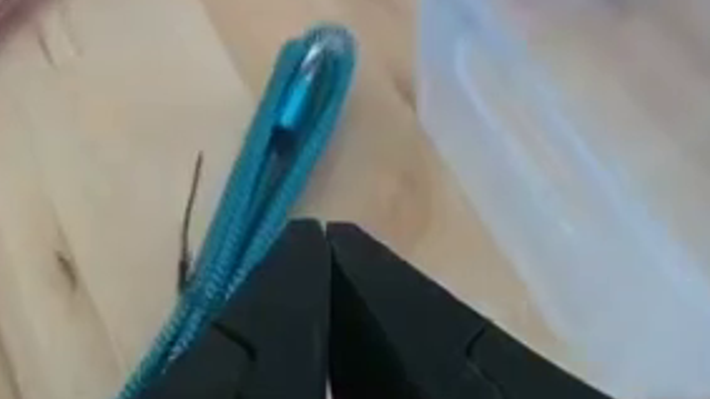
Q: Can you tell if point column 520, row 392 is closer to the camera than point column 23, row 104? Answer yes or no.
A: Yes.
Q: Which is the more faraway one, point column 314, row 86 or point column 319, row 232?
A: Point column 314, row 86.
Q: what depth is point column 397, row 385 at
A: 0.074 m.
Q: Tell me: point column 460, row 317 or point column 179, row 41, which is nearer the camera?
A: Point column 460, row 317.
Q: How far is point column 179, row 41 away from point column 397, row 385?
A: 0.218 m.
